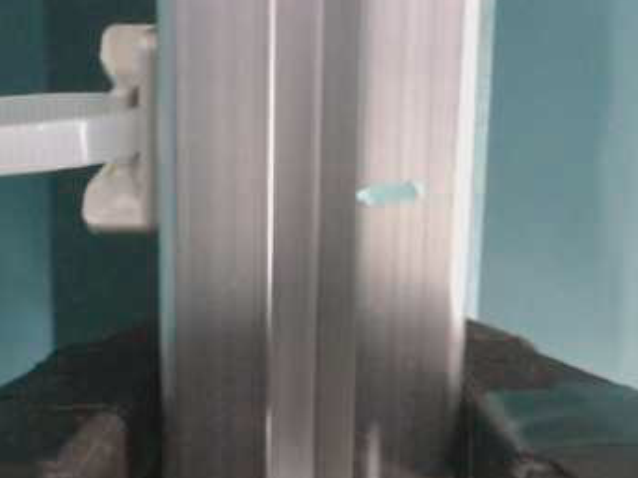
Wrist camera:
camera range to the surface at x=64, y=261 (mm): 156
the surface at x=553, y=272 → the surface at x=302, y=160 length (mm): 59
nearest to cam (the surface at x=553, y=272|the surface at x=302, y=160): surface at x=302, y=160
the surface at x=637, y=144 depth (from camera) (mm): 154
